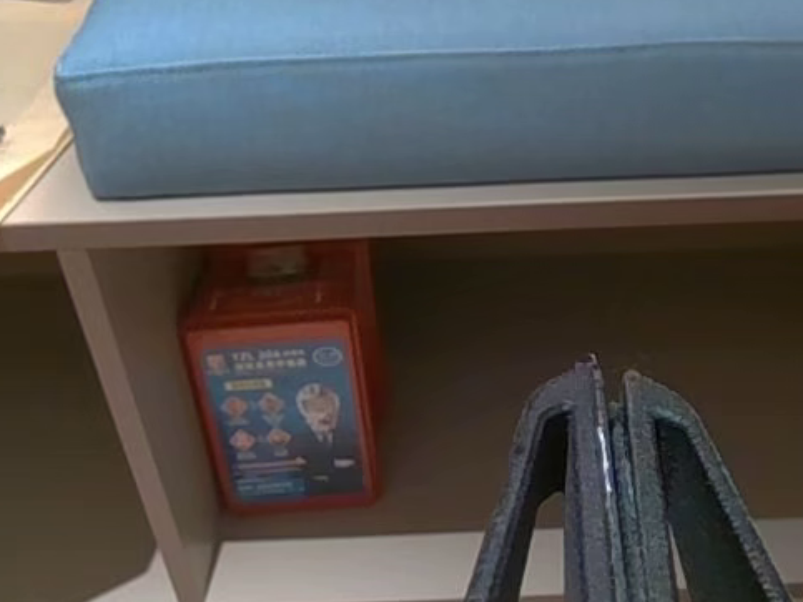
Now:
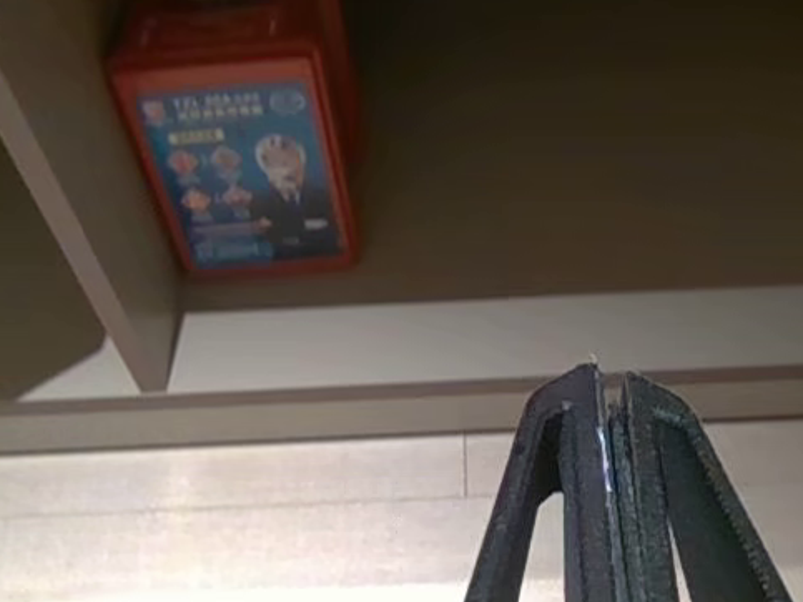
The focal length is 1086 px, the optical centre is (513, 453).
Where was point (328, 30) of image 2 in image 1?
[362, 301]
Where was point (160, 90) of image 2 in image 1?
[222, 345]
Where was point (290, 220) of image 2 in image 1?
[321, 459]
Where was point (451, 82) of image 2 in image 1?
[462, 357]
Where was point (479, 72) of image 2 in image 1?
[486, 349]
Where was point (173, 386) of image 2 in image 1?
out of view
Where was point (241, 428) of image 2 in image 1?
out of view
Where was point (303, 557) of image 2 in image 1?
out of view
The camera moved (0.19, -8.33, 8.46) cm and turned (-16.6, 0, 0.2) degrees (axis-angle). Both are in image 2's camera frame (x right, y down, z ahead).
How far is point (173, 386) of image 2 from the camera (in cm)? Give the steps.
In image 1: out of view, so can't triangulate
Estimated depth: about 78.2 cm
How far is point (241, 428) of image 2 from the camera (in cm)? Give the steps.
In image 1: out of view, so can't triangulate
Estimated depth: about 81.9 cm
